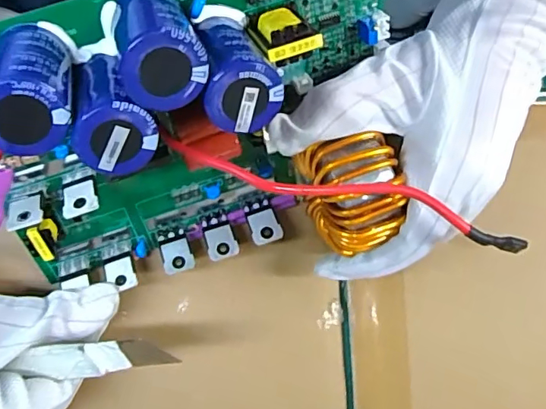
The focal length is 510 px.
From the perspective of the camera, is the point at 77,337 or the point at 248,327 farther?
the point at 248,327

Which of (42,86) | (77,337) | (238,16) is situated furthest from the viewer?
(77,337)

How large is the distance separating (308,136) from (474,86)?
0.074m

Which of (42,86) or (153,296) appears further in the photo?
(153,296)

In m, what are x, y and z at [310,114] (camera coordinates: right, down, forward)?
(0.016, -0.040, 0.222)

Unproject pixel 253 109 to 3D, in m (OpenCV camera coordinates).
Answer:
(-0.008, -0.035, 0.186)

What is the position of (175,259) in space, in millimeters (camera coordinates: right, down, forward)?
(-51, 28, 262)

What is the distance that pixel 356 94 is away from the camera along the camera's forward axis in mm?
219

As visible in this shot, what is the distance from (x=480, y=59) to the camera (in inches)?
8.72

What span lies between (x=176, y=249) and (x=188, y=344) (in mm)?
57

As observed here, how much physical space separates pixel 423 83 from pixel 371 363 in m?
0.151

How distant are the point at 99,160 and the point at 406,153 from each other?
0.440 ft

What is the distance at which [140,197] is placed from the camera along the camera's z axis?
25.6 cm

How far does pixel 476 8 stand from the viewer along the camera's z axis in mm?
229

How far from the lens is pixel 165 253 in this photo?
26.3cm

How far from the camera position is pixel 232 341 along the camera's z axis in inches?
11.30

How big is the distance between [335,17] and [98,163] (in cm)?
12.6

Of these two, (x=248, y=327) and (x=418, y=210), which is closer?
(x=418, y=210)

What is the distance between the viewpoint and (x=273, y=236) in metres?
0.269

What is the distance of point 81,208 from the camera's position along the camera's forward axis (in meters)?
0.219

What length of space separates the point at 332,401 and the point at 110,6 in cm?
22.6

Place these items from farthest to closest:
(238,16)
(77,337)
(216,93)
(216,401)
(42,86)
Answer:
(216,401) > (77,337) > (238,16) > (216,93) > (42,86)

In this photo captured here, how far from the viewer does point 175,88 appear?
0.563ft
